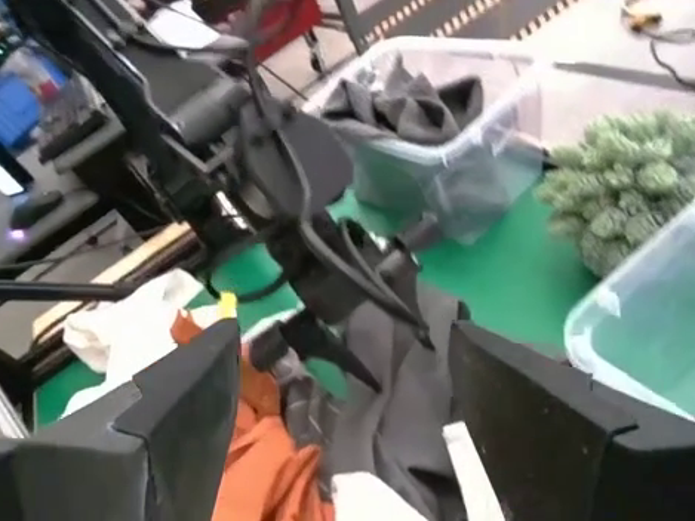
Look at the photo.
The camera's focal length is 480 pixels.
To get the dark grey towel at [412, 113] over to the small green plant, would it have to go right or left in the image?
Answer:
Right
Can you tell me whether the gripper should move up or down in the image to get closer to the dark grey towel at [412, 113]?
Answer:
Up
